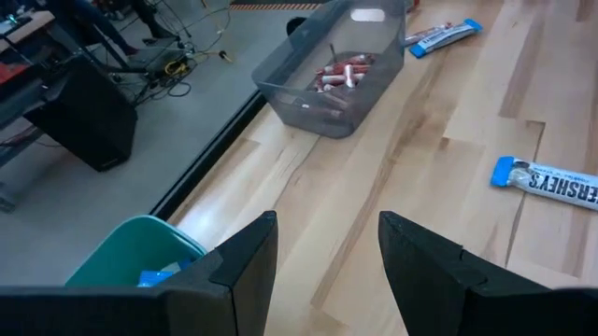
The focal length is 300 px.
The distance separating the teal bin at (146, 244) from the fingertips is 26 cm.
